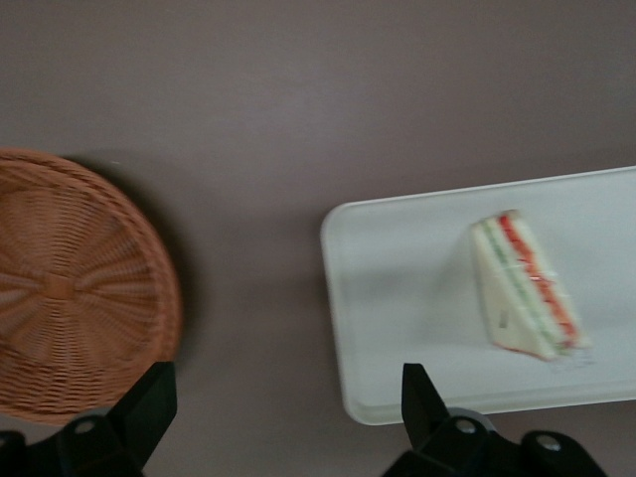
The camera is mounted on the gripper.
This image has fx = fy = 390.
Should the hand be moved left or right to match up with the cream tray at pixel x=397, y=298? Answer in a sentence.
Relative to the gripper, the cream tray at pixel x=397, y=298 is on the right.
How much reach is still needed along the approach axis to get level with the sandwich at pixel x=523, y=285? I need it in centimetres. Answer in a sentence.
Looking down the gripper's axis, the fingertips are behind the sandwich at pixel x=523, y=285 by 19.0 cm.
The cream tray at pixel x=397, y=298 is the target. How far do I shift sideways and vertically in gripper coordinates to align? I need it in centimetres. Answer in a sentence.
To line the gripper up with the cream tray at pixel x=397, y=298 in its own frame, it should move 9.9 cm right and 5.2 cm down.
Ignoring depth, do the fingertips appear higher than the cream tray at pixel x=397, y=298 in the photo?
No.
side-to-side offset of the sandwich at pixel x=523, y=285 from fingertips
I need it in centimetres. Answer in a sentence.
The lateral move that lines the hand up with the sandwich at pixel x=523, y=285 is 20.0 cm right.
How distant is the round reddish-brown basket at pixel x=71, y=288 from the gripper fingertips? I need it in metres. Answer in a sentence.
The gap between the jaw tips and the round reddish-brown basket at pixel x=71, y=288 is about 0.368 m.
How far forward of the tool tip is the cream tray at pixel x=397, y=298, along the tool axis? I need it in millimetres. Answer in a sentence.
Projected onto the approach axis, the distance from the fingertips to the cream tray at pixel x=397, y=298 comes to 258 mm.
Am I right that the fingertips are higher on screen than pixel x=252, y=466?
Yes.
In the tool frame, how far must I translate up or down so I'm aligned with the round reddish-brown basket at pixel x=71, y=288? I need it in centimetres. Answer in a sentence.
The gripper's vertical error to the round reddish-brown basket at pixel x=71, y=288, expressed in its own frame, is 4.0 cm down.
